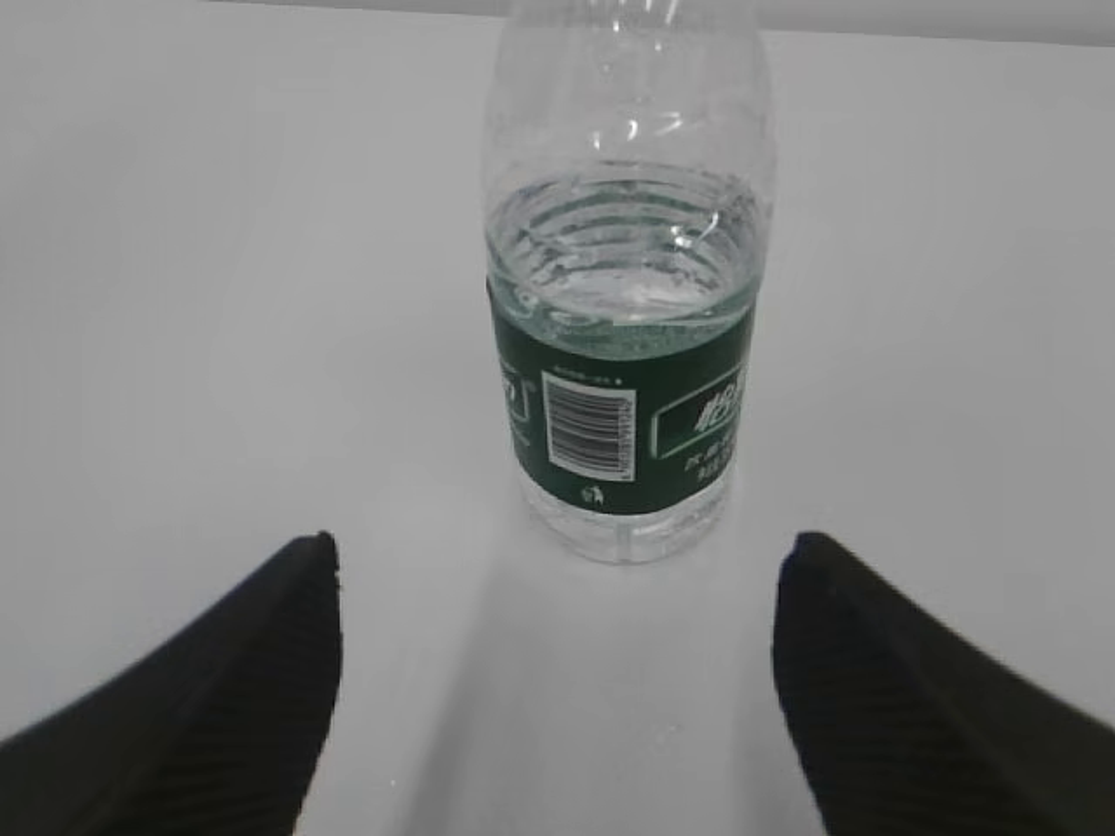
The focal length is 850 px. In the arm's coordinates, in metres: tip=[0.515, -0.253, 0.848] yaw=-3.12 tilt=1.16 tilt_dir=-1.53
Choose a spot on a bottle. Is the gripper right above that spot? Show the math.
Bottle: pixel (628, 314)
Going straight down, the gripper lands at: (561, 782)
Gap right in the picture ~ 0.015 m
Gap up in the picture ~ 0.060 m
Picture right, in the arm's axes = (cos(yaw), sin(yaw)) = (cos(-3.12), sin(-3.12)) = (-1.000, -0.022)
Picture up, in the arm's axes = (-sin(yaw), cos(yaw)) = (0.022, -1.000)
Move = gap right * picture right + gap up * picture up = 0.015 * (-1.000, -0.022) + 0.060 * (0.022, -1.000) = (-0.014, -0.060) m
New position = tip + move = (0.515, -0.253) + (-0.014, -0.060) = (0.501, -0.313) m
Distance to move = sqrt((-0.014)**2 + (-0.060)**2) = 0.062 m
Lined up (within 0.02 m)? 0.062 >= 0.02, so no
